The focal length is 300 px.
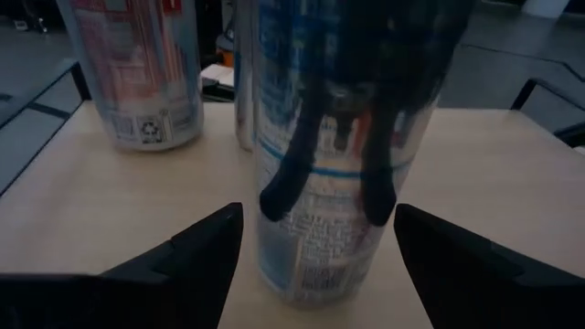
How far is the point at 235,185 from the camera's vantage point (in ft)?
0.587

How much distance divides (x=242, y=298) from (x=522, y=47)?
4.717 m

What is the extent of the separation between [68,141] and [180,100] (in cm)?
9.2

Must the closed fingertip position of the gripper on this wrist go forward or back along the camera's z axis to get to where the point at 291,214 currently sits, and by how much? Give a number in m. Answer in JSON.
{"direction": "back", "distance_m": 0.020}

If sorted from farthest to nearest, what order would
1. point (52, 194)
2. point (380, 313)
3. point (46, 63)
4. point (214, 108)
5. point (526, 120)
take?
point (46, 63) → point (526, 120) → point (214, 108) → point (52, 194) → point (380, 313)

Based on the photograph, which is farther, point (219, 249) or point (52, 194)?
point (52, 194)

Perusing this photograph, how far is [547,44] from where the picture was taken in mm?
3744

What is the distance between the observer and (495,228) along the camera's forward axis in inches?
6.70

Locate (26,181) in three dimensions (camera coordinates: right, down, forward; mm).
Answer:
(-151, 8, 165)

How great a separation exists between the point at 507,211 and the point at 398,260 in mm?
89

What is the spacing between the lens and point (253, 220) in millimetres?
160

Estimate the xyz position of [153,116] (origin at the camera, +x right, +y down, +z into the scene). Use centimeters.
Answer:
(-7.8, -2.8, 16.4)

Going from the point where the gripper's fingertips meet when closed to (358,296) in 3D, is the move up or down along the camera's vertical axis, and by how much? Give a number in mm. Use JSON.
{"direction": "down", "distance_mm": 39}

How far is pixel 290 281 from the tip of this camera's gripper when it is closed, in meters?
0.027

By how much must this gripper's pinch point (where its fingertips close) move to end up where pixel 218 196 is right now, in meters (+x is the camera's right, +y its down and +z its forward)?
(-0.054, -0.002, 0.061)

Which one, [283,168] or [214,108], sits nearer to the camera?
[283,168]

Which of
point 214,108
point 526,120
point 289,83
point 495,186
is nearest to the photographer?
point 289,83

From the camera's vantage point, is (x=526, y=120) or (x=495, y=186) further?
(x=526, y=120)

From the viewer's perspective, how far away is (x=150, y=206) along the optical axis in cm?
16.0

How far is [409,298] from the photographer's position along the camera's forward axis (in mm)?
133

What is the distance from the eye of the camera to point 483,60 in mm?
3400

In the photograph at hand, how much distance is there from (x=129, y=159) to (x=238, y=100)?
7.9cm

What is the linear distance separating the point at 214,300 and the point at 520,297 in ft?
0.228

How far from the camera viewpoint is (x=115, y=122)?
0.169 meters

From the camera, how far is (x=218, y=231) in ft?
0.265

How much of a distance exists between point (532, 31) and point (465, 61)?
182.3 cm

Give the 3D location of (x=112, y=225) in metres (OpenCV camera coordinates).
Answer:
(-0.092, 0.029, 0.149)
